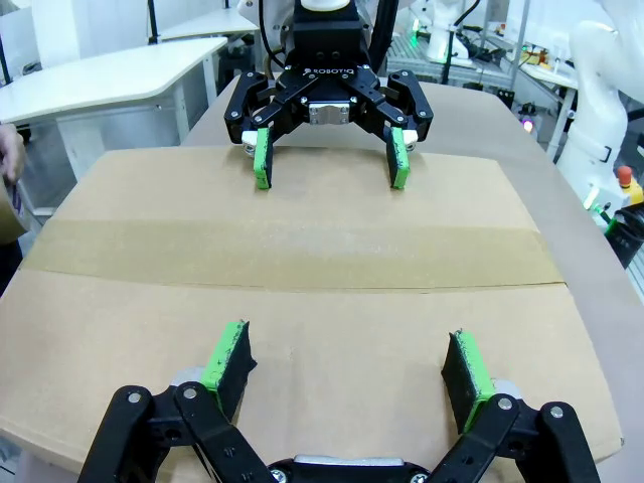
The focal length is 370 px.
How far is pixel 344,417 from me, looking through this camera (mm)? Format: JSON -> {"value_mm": 126}
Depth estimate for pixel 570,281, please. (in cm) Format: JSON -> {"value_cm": 32.9}
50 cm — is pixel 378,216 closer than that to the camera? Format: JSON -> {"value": true}
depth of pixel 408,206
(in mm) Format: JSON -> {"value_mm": 220}
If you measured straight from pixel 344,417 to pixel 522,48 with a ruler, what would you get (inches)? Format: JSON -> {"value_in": 77.2}
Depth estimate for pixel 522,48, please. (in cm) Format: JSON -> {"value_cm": 144.3}
